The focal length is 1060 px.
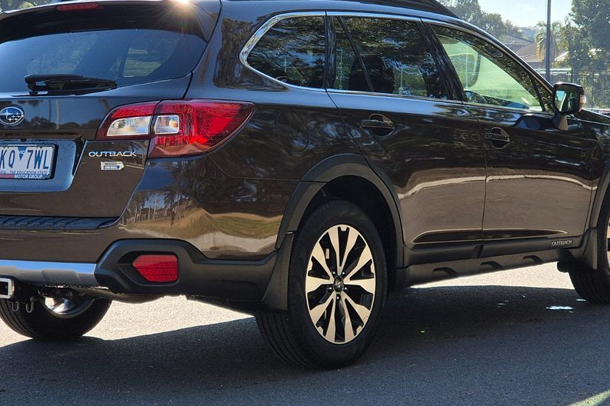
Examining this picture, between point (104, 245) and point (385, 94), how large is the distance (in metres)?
1.79

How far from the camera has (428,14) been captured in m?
6.05

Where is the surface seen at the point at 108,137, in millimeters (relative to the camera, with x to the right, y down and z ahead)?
(-827, -276, 4418)

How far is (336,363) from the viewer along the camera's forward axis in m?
5.12

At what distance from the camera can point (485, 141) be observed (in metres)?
5.93

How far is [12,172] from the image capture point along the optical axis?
4.62 metres

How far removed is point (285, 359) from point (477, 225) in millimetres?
1476

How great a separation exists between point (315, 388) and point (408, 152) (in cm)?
133

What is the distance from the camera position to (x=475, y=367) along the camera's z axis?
526cm

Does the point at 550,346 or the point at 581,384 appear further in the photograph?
the point at 550,346

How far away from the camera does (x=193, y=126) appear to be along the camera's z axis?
441 cm

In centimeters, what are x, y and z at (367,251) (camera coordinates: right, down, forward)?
(31, 24, 521)

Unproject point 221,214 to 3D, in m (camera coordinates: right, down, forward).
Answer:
(-0.35, 0.05, 4.51)

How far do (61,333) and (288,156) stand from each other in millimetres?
2038

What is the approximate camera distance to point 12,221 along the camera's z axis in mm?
4569

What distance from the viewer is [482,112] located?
5999 millimetres

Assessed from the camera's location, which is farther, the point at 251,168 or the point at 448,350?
the point at 448,350

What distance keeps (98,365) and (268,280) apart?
3.96 feet

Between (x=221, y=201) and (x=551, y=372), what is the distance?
1.86 meters

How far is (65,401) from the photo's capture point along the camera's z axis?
4.64 meters
